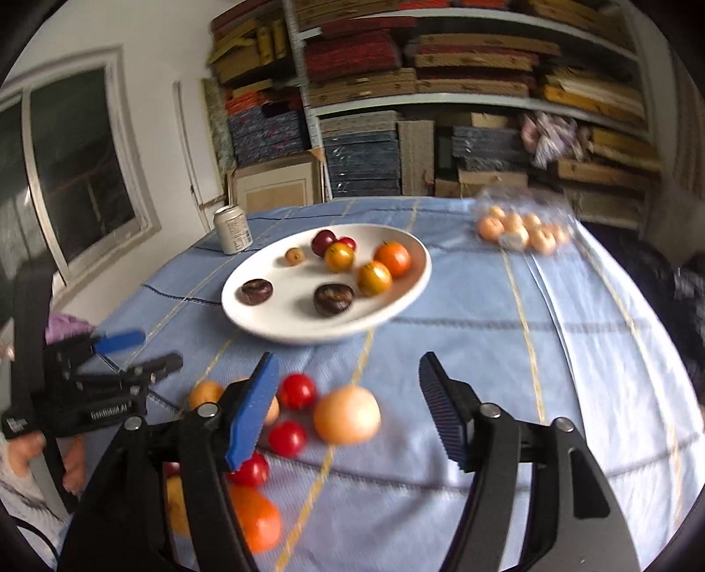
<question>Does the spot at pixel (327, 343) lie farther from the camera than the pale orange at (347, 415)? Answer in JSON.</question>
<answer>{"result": true}</answer>
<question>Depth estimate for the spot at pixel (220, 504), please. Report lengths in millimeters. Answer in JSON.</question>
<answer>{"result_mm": 41}</answer>
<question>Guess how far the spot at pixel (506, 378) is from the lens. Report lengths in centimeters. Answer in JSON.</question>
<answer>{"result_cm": 19.4}</answer>
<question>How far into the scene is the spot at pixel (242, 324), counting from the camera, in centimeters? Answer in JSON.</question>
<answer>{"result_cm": 25.4}</answer>
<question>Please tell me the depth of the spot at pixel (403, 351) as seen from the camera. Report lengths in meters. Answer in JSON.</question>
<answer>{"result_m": 0.243}</answer>
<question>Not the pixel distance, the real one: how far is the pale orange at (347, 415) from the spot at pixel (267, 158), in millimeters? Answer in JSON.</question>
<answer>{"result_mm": 1668}</answer>
